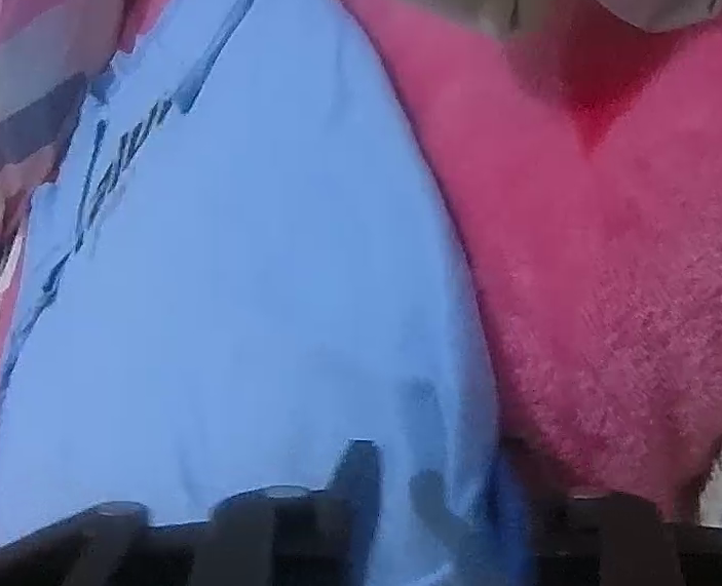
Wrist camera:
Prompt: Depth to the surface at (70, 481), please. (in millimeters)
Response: 345 mm.

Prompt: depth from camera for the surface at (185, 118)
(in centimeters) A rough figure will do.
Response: 37 cm.

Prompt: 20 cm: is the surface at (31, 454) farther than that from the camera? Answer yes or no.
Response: Yes.

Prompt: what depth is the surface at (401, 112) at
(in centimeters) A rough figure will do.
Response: 21 cm.

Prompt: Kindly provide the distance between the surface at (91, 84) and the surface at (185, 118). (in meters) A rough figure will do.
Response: 0.36 m.

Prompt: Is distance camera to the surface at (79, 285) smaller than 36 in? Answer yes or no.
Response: Yes.

